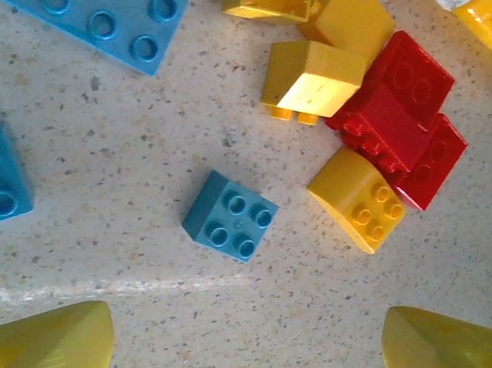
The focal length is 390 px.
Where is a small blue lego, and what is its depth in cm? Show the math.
Pixel: (228, 217)
Edge pixels: (196, 200), (260, 237)
Size in the image = sqrt((260 - 196)^2 + (237 - 200)^2) = 74 px
Actual size ≈ 3.5 cm
Distance from the camera = focal length * actual size / size in the image = 390 * 3.5 / 74 = 18.4 cm
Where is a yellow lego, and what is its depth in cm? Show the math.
Pixel: (349, 187)
Edge pixels: (336, 220), (382, 178)
Size in the image = sqrt((382 - 336)^2 + (220 - 178)^2) = 62 px
Actual size ≈ 3.3 cm
Distance from the camera = focal length * actual size / size in the image = 390 * 3.3 / 62 = 20.8 cm
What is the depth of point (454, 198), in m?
0.272
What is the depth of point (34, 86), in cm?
14.8
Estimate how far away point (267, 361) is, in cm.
23.7
